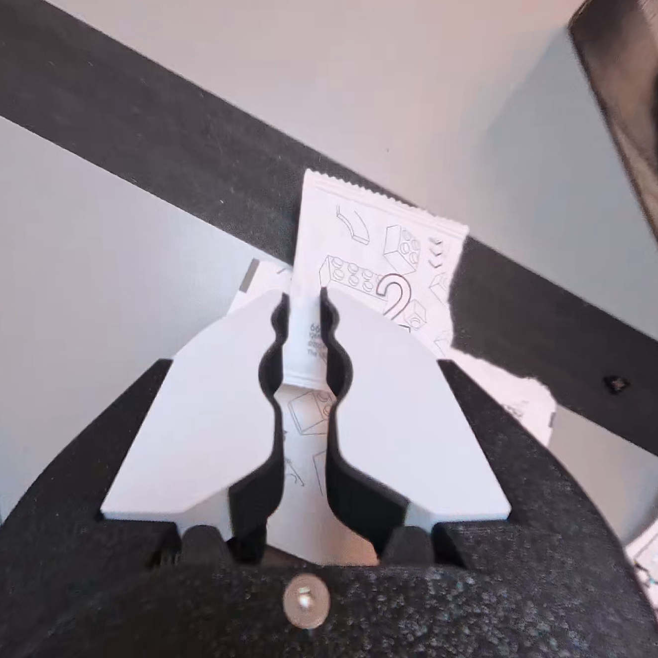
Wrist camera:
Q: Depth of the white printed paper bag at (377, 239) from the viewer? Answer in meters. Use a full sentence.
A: The white printed paper bag at (377, 239) has a depth from the camera of 0.162 meters.
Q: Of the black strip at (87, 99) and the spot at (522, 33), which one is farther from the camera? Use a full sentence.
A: Of the spot at (522, 33) and the black strip at (87, 99), the more remote from the camera is the spot at (522, 33).
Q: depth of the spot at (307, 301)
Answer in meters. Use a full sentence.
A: The distance between the lens and the spot at (307, 301) is 0.155 meters.
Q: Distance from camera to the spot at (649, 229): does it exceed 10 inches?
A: nope
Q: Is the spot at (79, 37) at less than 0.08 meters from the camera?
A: nope
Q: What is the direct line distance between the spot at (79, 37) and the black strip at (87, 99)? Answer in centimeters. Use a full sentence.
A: The actual distance between the spot at (79, 37) and the black strip at (87, 99) is close to 2.5 centimeters.
